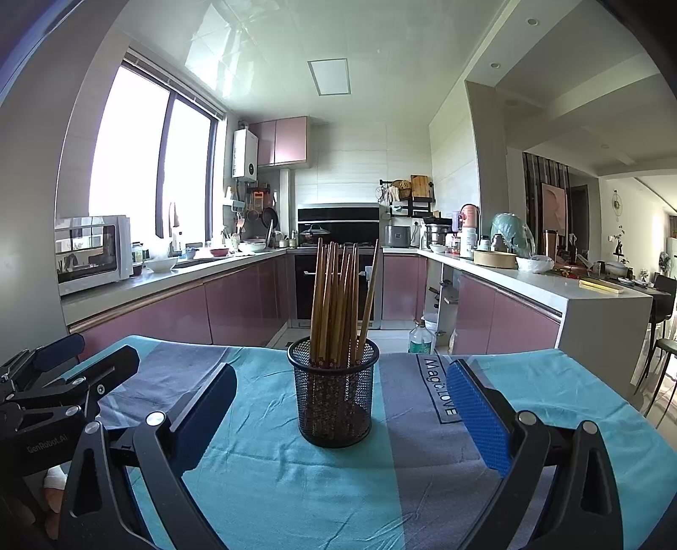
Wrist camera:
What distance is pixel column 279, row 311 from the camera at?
2.27 m
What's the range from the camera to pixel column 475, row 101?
1.35 m
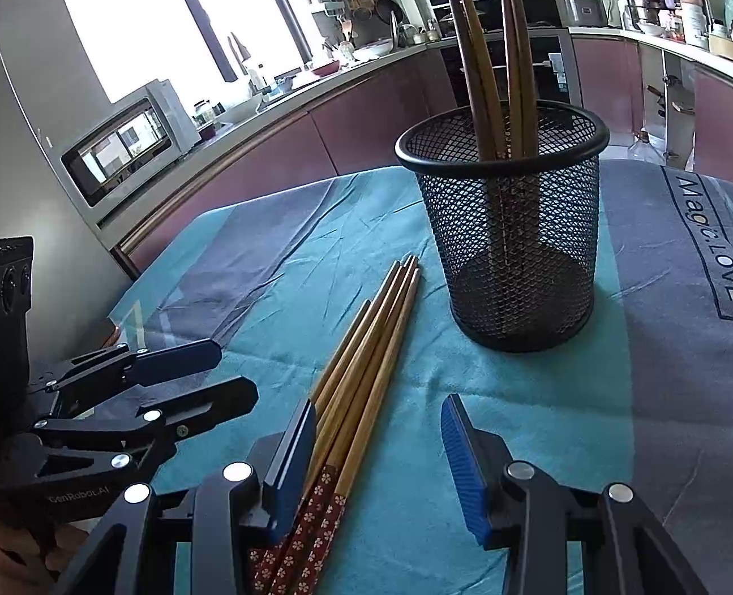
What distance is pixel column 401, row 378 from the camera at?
0.17 m
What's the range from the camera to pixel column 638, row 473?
0.09 m
